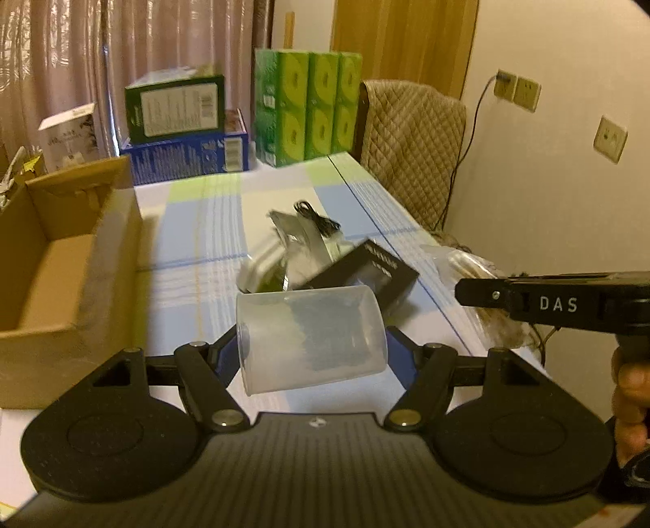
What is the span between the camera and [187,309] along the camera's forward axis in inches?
13.70

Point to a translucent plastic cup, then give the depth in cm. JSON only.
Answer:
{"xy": [310, 339], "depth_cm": 13.6}

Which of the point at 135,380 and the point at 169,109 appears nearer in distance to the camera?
the point at 135,380

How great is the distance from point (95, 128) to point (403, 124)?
81.8 centimetres

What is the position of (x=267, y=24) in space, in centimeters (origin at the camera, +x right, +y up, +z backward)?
(-24.3, 115.0, -115.6)

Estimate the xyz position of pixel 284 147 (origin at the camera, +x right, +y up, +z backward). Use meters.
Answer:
(-0.071, 0.243, -0.641)

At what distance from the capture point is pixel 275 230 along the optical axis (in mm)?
487

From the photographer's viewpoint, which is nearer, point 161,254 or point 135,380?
point 135,380

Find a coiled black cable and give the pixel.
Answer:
[319,220]

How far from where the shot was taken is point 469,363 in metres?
0.087

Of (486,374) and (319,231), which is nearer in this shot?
(486,374)

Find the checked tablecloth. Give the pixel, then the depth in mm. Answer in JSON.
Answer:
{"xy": [195, 227], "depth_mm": 475}

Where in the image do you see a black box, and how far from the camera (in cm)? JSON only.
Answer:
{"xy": [365, 271], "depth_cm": 32.7}

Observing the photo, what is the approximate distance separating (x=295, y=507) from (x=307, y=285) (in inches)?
10.46

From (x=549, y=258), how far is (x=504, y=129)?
41.7cm

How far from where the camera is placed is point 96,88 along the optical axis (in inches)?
41.05

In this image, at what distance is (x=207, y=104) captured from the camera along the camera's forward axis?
51.1 centimetres

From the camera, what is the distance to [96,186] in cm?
38.5

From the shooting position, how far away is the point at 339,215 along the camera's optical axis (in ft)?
1.767

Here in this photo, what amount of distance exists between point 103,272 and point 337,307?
23.6cm

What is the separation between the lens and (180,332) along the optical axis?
321mm
